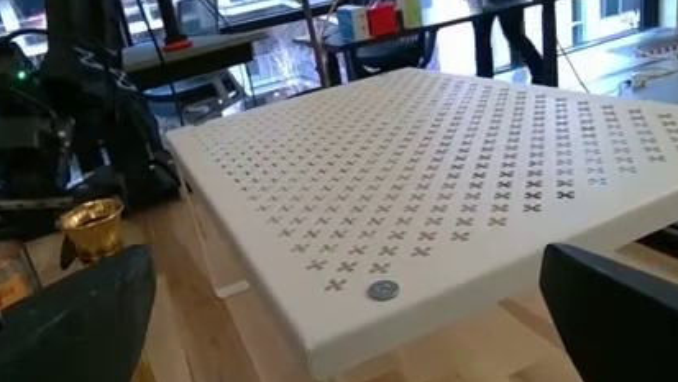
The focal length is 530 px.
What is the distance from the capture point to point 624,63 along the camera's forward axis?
13.339ft

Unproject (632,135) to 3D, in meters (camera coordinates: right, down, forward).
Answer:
(0.131, -0.025, 0.244)

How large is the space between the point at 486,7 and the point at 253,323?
258.3cm

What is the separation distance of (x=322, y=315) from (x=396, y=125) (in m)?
0.187

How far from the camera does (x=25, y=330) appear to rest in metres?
0.067

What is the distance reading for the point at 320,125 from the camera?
35.2cm

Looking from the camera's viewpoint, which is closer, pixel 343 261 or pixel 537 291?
pixel 343 261

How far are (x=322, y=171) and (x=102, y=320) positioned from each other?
0.191m

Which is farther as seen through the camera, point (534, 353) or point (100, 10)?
point (100, 10)

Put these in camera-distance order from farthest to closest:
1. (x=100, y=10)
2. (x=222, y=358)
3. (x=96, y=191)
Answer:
(x=100, y=10) > (x=96, y=191) > (x=222, y=358)

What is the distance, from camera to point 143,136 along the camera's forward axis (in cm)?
69.9

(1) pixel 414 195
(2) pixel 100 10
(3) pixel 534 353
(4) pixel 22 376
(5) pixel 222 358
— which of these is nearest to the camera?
(4) pixel 22 376

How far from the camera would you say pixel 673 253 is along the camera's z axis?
0.426 m

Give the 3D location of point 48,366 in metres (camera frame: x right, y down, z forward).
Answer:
(-0.038, 0.023, 0.068)

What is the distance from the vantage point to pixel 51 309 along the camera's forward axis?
73mm

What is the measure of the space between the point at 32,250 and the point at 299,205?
54.4cm

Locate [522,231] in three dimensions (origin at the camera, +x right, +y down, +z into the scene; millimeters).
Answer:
(61, 14, 182)

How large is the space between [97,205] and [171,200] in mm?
455

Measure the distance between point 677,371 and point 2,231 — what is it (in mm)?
751

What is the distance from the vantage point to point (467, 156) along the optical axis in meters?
0.254

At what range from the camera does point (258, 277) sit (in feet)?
0.596

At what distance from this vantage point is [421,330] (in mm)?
159

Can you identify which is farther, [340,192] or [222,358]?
[222,358]
